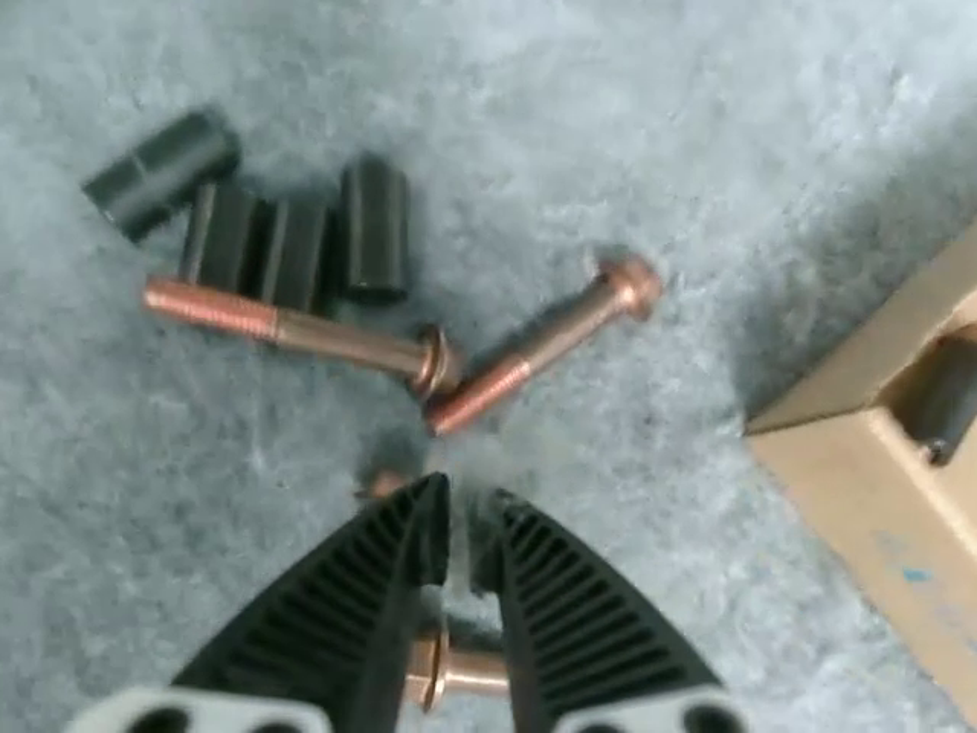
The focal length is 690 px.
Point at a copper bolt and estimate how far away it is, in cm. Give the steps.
Position in the image: (429, 365)
Opposite edges: (171, 279), (459, 372)
Apparent size = √((459 - 171)² + (372 - 279)²) = 303 px
True size ≈ 7.1 cm
Distance = focal length × true size / apparent size = 690 × 7.1 / 303 = 16.2 cm
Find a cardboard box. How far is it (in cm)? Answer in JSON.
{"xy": [896, 515], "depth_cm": 15.9}
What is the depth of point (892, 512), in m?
0.160
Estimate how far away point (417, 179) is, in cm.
19.6
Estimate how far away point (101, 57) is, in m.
0.187
